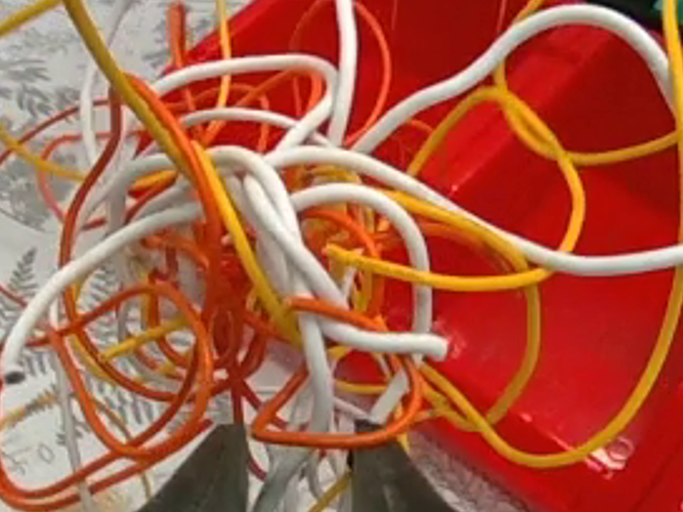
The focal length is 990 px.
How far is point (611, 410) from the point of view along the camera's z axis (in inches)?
15.42

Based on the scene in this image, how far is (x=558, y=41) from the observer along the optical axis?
0.407 metres

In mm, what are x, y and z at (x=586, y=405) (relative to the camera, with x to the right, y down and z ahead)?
(97, 60, 393)

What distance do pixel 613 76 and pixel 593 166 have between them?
0.054m

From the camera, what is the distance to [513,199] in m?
0.414

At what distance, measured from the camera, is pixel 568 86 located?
39.7cm

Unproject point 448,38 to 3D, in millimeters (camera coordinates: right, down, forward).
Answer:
(50, -101, 471)

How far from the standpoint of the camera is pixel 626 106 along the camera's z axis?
42.4 cm

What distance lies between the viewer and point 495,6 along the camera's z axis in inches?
17.25

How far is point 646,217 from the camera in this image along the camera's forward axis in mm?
446

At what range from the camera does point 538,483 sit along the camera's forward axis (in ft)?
1.121

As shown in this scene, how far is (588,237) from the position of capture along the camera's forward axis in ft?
1.451

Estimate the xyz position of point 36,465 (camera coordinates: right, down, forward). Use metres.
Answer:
(-0.122, 0.084, 0.385)
